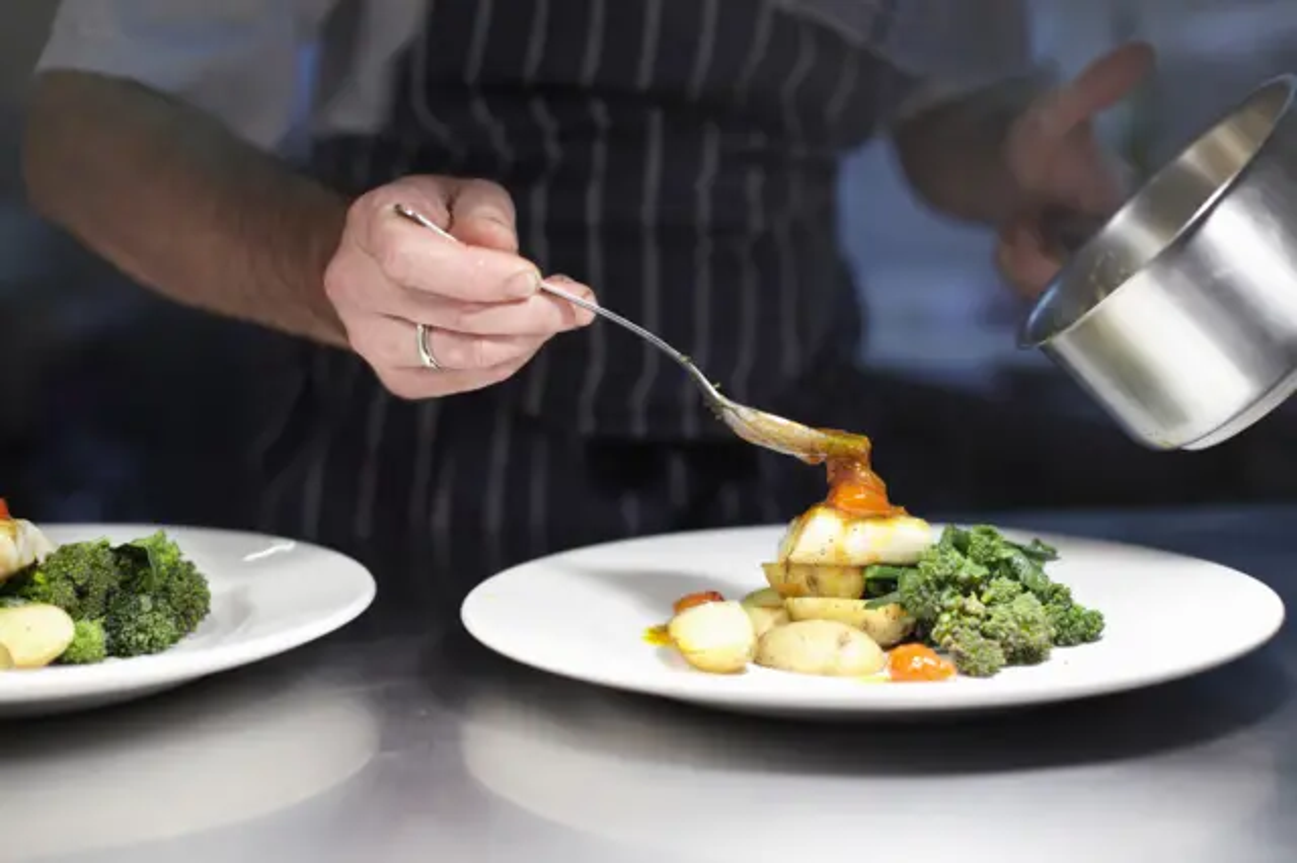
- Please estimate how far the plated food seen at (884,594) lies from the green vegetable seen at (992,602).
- 57mm
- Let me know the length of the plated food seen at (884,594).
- 146mm
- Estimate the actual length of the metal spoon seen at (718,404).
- 199mm
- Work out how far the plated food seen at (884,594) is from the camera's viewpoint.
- 905mm
